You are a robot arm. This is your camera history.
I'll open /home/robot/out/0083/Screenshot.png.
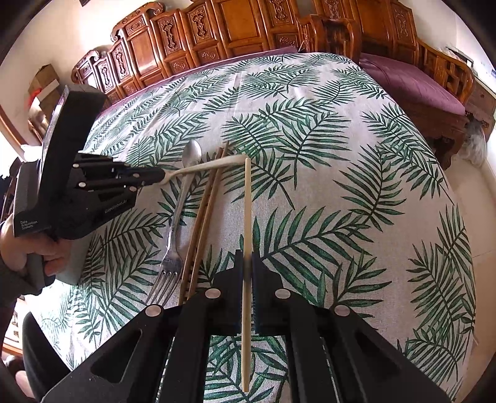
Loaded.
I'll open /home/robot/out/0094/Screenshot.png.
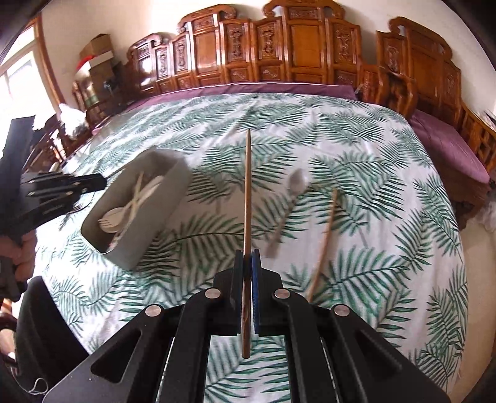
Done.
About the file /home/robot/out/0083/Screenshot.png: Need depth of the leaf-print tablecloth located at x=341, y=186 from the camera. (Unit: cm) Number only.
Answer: 17.1
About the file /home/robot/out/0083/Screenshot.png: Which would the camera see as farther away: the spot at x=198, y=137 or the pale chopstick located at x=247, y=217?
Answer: spot at x=198, y=137
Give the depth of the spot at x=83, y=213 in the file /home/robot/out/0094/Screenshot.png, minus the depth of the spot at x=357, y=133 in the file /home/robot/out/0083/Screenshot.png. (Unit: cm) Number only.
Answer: 12.6
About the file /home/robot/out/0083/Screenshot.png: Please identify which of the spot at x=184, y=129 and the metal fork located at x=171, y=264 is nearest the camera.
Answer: metal fork located at x=171, y=264
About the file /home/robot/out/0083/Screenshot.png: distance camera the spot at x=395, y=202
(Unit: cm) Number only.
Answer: 14.8
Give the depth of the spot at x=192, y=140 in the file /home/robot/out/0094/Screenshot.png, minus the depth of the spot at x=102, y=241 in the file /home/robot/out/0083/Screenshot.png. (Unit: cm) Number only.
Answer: 20.5
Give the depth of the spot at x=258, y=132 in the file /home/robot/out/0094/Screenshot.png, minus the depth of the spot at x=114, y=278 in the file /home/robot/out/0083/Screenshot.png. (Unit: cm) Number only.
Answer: 21.5
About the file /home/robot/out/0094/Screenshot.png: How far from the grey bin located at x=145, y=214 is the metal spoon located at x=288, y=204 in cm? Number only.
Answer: 19.6
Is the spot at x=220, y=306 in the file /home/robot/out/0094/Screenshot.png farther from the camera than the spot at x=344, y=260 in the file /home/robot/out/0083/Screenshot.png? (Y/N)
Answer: N
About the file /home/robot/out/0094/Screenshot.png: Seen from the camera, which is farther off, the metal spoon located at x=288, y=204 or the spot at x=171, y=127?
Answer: spot at x=171, y=127
